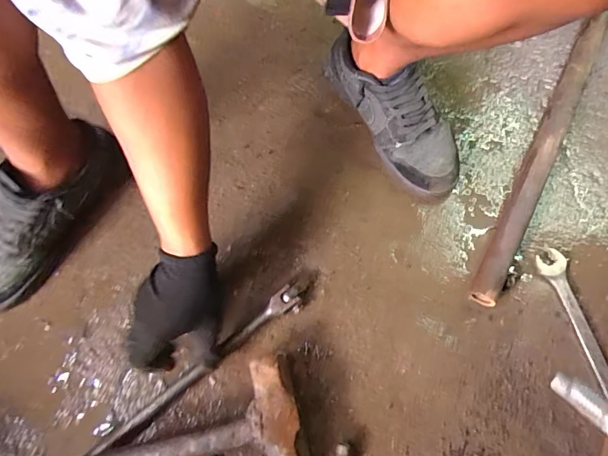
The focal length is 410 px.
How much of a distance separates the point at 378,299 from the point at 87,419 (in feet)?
1.195

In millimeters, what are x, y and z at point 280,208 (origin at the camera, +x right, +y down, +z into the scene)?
(-31, -28, 567)

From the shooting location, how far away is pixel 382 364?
48.7 cm

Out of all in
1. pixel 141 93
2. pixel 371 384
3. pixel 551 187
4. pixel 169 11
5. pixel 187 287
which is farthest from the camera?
pixel 551 187

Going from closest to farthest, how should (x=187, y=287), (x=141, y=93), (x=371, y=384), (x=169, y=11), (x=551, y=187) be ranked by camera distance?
(x=169, y=11) → (x=141, y=93) → (x=187, y=287) → (x=371, y=384) → (x=551, y=187)

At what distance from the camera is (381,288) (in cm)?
51.9

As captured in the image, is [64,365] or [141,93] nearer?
[141,93]

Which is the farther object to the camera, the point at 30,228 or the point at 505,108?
the point at 505,108

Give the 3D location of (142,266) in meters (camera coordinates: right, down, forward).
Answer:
(-0.211, 0.050, 0.555)

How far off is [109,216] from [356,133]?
0.364 meters

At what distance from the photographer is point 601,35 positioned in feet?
1.928

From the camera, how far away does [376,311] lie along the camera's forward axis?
50.9 centimetres

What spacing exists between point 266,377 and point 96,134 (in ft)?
1.206

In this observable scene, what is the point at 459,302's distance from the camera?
50.5 cm

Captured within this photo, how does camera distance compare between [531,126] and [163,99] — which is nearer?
[163,99]

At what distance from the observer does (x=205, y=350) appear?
0.461 metres

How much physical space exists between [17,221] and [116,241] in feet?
0.358

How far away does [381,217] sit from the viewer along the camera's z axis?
54.9 centimetres

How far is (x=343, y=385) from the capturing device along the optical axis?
48.1 centimetres

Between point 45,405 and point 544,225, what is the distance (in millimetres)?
652

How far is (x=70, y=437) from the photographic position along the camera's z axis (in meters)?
0.487

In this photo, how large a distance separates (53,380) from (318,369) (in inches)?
12.30

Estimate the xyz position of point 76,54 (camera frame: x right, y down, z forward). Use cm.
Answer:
(-17.6, -13.5, 32.7)
